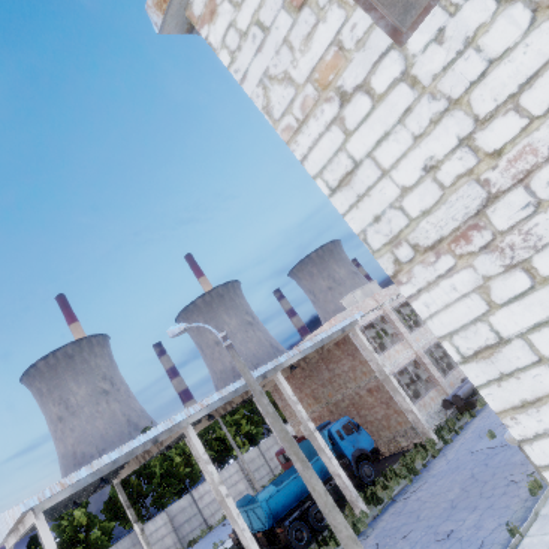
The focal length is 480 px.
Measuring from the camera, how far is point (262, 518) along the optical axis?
80.4 feet

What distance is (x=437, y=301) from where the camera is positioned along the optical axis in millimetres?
4647

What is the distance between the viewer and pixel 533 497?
54.7 ft

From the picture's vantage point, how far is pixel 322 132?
4.92m

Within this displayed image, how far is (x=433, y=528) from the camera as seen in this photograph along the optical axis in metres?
18.6

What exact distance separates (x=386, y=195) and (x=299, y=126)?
3.95 feet

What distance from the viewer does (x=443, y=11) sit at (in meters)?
3.86

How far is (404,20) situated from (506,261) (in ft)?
19.7

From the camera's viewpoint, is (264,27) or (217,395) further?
(217,395)

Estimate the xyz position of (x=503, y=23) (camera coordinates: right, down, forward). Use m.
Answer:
(1.60, -1.81, 3.64)

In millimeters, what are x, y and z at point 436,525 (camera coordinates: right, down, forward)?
(5617, 9017, 18667)

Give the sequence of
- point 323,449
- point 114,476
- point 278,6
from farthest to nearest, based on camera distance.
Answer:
point 114,476 > point 323,449 > point 278,6

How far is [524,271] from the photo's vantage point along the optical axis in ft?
13.4

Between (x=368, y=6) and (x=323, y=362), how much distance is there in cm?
3116

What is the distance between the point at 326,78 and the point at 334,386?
31.2m

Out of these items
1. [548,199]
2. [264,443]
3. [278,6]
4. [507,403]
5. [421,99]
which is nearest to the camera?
[548,199]

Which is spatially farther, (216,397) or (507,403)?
(216,397)

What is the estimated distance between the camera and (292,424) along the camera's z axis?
38.5 m

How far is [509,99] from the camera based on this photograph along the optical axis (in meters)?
3.77

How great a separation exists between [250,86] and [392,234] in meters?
2.31

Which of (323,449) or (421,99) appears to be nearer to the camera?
(421,99)

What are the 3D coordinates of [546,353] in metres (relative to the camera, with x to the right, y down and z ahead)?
(2.10, 0.61, 4.16)

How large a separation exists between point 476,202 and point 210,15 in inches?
144
